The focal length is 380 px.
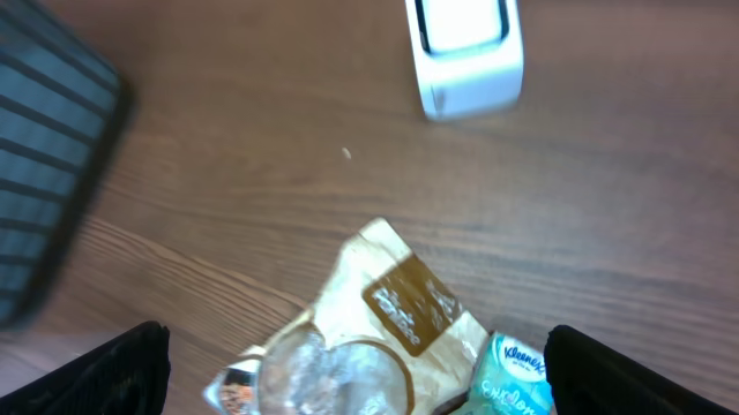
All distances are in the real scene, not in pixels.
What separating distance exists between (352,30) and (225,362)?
1.253 ft

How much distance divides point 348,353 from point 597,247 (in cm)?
22.3

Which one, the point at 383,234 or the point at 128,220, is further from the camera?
the point at 128,220

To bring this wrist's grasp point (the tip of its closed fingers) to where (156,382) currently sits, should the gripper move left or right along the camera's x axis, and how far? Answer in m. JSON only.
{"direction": "left", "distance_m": 0.051}

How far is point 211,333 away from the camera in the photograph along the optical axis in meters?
0.38

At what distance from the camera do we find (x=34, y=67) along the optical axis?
35.8cm

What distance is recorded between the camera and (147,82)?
0.50 m

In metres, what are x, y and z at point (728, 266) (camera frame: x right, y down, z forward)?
(0.273, 0.046, 0.281)

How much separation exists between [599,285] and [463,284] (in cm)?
10.7

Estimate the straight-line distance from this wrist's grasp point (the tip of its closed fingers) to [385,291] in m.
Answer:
0.23

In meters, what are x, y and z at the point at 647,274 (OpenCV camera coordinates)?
(0.222, 0.055, 0.293)

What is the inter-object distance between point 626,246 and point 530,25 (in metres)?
0.23

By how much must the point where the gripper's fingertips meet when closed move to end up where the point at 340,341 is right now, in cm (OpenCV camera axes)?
(-2.1, 7.6, 21.1)

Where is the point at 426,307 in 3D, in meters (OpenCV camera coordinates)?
(0.052, 0.087, 0.322)

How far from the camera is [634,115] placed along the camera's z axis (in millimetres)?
326

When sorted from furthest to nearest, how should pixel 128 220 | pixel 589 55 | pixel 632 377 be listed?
pixel 128 220 → pixel 589 55 → pixel 632 377

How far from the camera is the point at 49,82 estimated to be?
0.37 meters

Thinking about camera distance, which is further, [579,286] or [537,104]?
[537,104]

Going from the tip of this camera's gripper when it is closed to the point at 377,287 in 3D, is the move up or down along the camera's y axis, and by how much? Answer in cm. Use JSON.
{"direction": "down", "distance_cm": 3.5}

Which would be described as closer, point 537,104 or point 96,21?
point 537,104

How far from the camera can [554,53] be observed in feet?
1.18

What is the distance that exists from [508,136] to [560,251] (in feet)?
0.38

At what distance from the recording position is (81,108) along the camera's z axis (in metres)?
0.41

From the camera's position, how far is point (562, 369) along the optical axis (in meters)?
0.09

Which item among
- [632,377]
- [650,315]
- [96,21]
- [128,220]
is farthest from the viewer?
[96,21]

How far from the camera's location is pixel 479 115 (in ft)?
1.19

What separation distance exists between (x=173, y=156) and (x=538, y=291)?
16.61 inches
